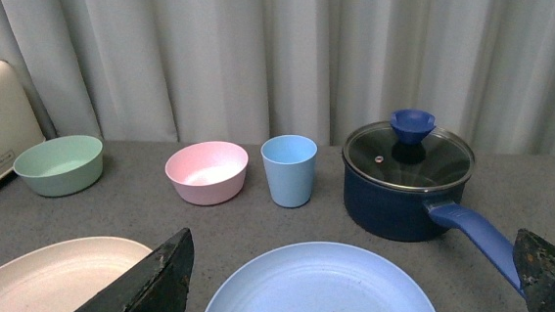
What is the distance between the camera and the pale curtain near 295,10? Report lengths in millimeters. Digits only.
609

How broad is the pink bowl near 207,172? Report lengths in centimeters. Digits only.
11.4

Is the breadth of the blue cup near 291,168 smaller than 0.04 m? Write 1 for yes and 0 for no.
0

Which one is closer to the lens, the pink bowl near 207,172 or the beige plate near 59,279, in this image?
beige plate

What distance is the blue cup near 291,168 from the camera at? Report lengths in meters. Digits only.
0.515

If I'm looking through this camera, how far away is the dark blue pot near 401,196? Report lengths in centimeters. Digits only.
45.5

